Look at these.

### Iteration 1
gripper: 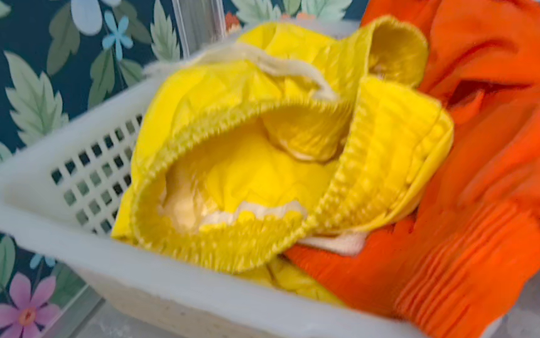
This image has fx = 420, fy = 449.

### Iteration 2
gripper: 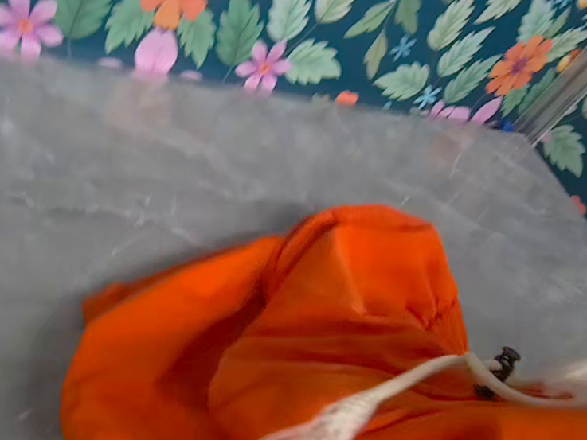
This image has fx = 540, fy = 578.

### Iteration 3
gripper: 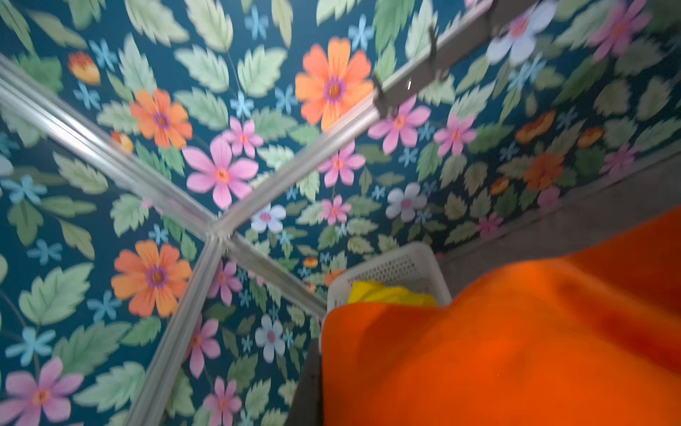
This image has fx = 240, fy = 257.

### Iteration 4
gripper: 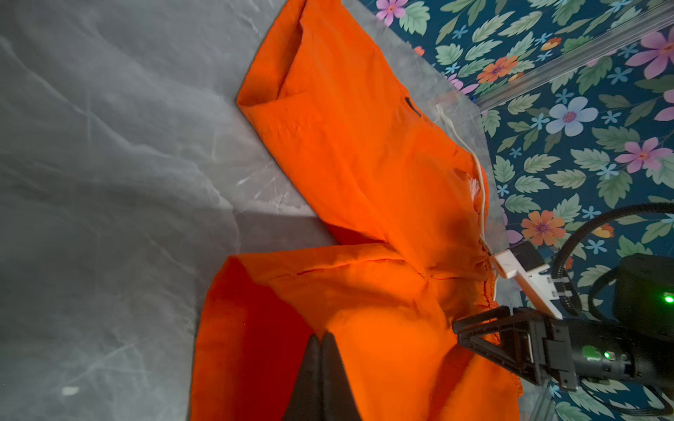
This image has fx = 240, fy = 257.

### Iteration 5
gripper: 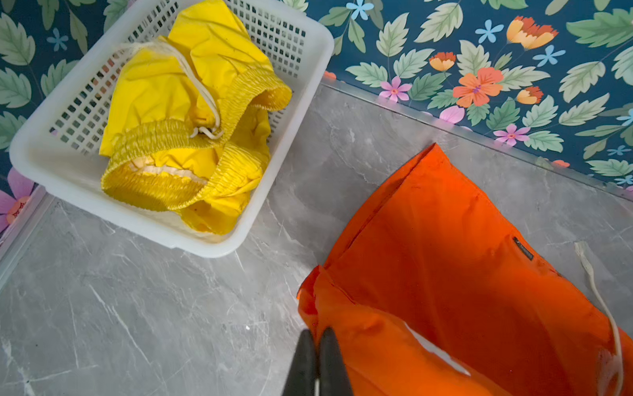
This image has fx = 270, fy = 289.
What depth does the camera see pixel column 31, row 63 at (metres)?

Roughly 0.355 m.

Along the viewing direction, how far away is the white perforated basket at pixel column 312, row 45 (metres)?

Roughly 0.409 m.

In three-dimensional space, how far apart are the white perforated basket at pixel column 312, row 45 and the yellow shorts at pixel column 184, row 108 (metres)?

Roughly 0.211 m.

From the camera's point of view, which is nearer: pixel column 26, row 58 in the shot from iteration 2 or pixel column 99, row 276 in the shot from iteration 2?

Pixel column 99, row 276 in the shot from iteration 2.

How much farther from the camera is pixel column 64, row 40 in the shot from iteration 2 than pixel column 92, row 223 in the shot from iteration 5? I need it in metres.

0.113 m.

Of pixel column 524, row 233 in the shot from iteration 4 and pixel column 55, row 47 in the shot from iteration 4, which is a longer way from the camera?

Pixel column 524, row 233 in the shot from iteration 4.

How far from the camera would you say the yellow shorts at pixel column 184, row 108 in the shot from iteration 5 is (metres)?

Roughly 0.337 m.

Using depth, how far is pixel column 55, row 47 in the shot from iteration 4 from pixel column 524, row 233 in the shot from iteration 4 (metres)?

Roughly 0.900 m.

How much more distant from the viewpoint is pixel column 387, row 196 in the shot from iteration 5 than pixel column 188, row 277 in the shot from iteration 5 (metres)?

Roughly 0.077 m.

